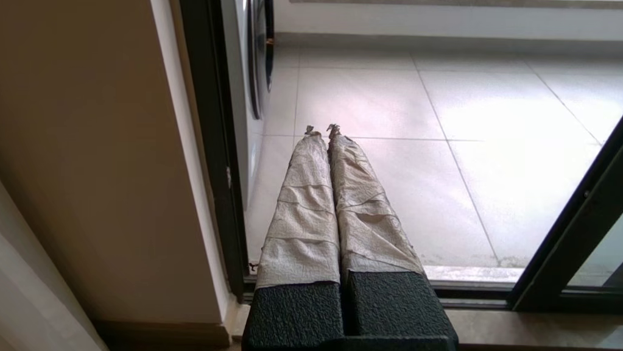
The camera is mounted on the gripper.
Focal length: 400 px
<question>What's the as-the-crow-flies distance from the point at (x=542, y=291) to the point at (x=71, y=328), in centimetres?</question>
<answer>About 113.8 cm.</answer>
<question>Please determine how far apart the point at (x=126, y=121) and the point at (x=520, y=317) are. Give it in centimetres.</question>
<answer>About 108.2 cm.</answer>
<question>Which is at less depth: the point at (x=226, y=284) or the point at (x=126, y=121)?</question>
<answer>The point at (x=126, y=121).</answer>
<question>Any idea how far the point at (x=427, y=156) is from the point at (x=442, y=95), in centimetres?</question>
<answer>About 51.5 cm.</answer>
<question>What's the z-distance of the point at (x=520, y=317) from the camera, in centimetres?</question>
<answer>About 109.2 cm.</answer>
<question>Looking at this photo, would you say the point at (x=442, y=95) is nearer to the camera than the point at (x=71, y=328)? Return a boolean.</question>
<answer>False</answer>
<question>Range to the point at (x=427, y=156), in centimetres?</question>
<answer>About 164.2 cm.</answer>
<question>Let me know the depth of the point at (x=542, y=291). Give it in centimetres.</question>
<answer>About 105.7 cm.</answer>
